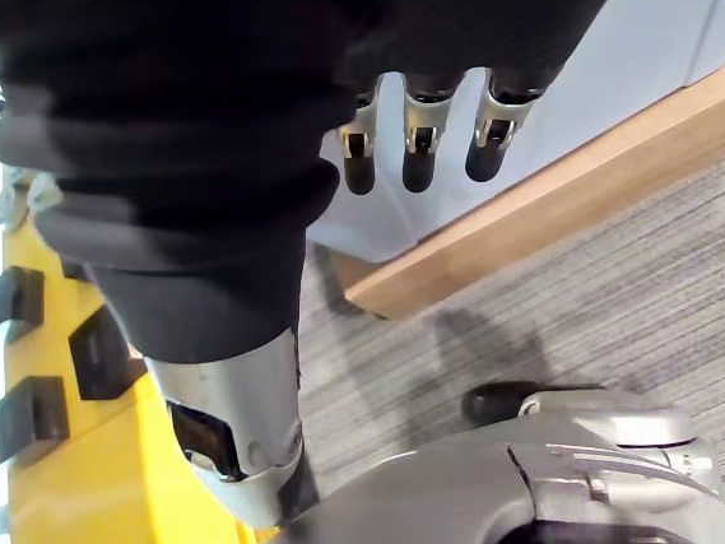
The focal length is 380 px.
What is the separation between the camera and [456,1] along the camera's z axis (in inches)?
2.34

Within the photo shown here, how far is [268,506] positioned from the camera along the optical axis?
8.2 centimetres

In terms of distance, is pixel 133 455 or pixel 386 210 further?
pixel 133 455

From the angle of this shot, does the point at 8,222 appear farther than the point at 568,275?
Yes

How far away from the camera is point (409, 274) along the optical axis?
0.490 meters

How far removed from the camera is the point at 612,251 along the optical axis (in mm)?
549

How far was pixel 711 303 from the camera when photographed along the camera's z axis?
49.0cm

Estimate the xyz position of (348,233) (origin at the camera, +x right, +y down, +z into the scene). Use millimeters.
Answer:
(-14, -37, 365)

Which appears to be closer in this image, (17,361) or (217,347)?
(217,347)

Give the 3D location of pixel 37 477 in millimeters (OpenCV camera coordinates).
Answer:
(-508, 321, 599)

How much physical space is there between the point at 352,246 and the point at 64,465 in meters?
0.573

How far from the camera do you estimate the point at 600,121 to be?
15.53 inches

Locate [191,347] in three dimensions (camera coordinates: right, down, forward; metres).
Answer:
(-0.028, 0.012, 0.062)

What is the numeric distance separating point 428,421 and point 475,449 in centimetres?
49.1

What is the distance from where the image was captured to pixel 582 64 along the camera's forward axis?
11.69 inches

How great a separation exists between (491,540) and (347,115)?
0.107 m

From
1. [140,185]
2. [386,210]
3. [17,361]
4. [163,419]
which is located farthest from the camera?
[17,361]

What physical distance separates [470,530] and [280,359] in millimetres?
70

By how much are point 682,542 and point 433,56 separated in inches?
5.71

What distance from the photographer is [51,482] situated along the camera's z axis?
58.2cm

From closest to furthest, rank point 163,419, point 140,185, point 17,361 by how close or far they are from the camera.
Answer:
1. point 140,185
2. point 163,419
3. point 17,361

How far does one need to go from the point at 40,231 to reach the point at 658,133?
510 mm

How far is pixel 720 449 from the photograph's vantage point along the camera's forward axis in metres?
0.452
